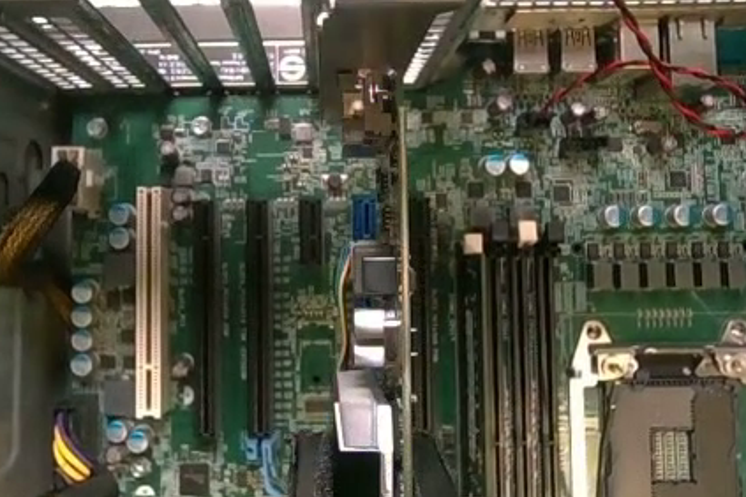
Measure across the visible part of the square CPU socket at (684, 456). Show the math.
True size ≈ 5.0 cm
Edges: (603, 458), (736, 456)
Size in pixels = sqrt((736 - 603)^2 + (458 - 456)^2) = 133 px
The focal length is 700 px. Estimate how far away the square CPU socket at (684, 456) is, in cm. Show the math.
Distance from the camera = focal length * true size / size in pixels = 700 * 5.0 / 133 = 26.3 cm
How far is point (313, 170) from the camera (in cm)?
27.6
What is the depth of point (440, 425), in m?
0.265
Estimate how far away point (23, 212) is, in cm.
20.8
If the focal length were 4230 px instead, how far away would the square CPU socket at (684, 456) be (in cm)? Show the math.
Distance from the camera = focal length * true size / size in pixels = 4230 * 5.0 / 133 = 159.0 cm
